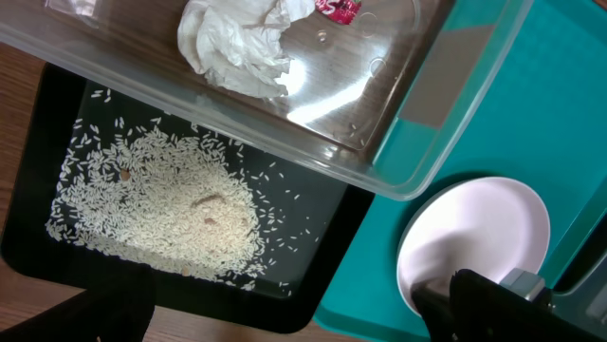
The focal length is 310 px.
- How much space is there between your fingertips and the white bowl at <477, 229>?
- about 33 centimetres
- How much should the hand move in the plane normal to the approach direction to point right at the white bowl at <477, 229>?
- right 20 centimetres, down 14 centimetres
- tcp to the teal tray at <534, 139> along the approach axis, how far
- about 25 centimetres
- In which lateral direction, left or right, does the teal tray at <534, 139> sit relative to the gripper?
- right
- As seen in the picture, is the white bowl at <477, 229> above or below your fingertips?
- above
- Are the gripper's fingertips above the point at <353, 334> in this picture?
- yes
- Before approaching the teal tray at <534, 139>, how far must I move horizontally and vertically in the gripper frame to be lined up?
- right 26 centimetres, down 4 centimetres
